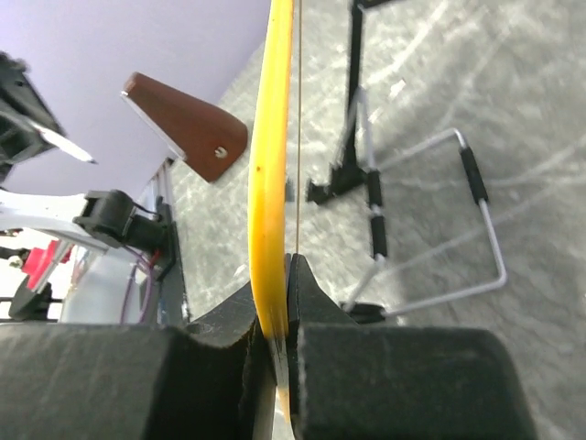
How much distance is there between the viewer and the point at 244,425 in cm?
6.7

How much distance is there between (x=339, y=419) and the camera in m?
0.029

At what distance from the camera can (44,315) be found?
5.990 feet

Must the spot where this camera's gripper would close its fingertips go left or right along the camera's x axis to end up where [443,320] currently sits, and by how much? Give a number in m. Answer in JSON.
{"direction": "right", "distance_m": 0.112}

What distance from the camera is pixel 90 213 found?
24.39 inches

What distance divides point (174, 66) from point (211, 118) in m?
0.311

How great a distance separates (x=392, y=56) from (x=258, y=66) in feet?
1.284

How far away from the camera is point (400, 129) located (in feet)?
1.257

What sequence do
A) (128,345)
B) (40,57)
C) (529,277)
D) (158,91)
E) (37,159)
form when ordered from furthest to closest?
(37,159)
(40,57)
(158,91)
(529,277)
(128,345)

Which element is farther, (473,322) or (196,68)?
(196,68)

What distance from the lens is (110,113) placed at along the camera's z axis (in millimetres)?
822

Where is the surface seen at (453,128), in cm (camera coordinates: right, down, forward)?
(14.3, -8.3, 33.2)

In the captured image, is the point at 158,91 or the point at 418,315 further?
the point at 158,91

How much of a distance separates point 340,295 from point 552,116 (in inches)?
9.02

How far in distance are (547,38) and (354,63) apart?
0.539ft

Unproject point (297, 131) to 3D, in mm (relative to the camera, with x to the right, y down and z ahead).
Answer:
(-4, -127, 530)

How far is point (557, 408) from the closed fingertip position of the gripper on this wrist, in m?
0.183

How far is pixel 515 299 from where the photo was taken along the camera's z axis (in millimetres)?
239

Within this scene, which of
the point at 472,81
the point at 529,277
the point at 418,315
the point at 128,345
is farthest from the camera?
the point at 472,81

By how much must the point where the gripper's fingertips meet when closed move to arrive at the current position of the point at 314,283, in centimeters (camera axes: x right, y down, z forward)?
(1.0, 0.1, -4.0)

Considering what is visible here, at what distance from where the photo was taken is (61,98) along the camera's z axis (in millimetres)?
776

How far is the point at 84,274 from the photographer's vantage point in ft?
3.407

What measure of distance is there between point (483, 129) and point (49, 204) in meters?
0.675

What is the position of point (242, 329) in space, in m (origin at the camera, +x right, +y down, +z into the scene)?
(-0.012, 0.023, 0.074)

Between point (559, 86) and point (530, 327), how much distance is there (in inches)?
7.45

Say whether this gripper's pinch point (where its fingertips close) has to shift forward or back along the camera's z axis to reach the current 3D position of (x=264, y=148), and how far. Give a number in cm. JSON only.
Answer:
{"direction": "back", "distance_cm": 7.9}

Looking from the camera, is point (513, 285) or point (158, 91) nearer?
point (513, 285)
